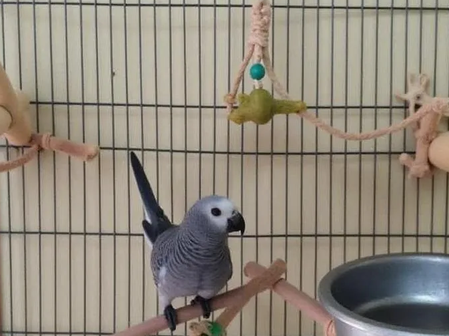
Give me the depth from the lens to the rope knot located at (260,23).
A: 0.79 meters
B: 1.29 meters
B: 1.29 meters

